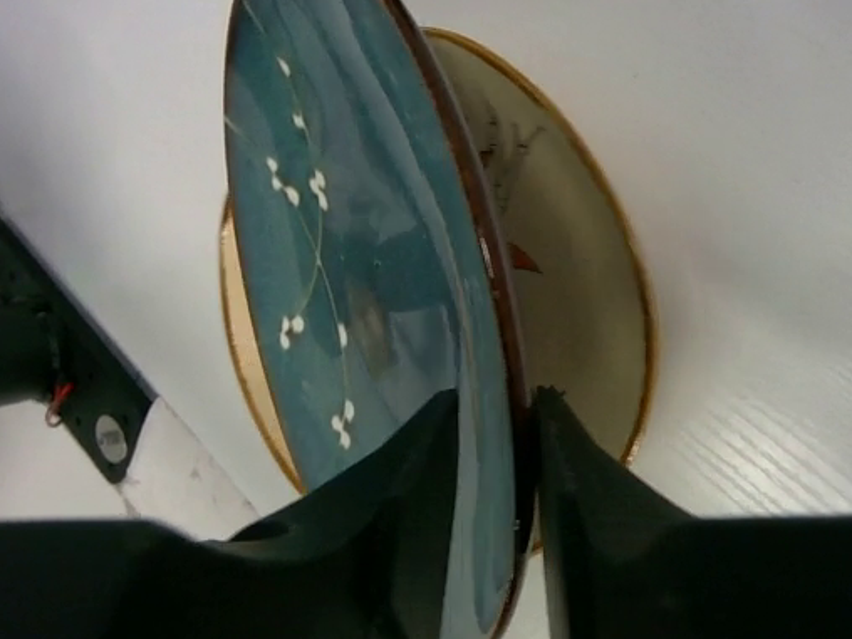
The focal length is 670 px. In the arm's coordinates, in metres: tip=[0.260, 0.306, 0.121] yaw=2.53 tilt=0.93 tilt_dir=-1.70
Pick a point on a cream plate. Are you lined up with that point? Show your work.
Cream plate: pixel (571, 245)
Where the gripper would land if lowered vertically: (629, 359)
Error right in the picture: about -0.018 m
Error up in the picture: about 0.036 m
Picture right, in the arm's axes = (cos(yaw), sin(yaw)) = (cos(2.53), sin(2.53)) = (-0.819, 0.574)
Picture up, in the arm's axes = (-sin(yaw), cos(yaw)) = (-0.574, -0.819)
Move = error right * picture right + error up * picture up = -0.018 * (-0.819, 0.574) + 0.036 * (-0.574, -0.819) = (-0.006, -0.040) m
Goal = tip + move = (0.260, 0.306) + (-0.006, -0.040) = (0.254, 0.266) m
Distance to move = sqrt((-0.006)^2 + (-0.040)^2) = 0.040 m
Lined up (within 0.02 m)? 0.040 >= 0.02, so no
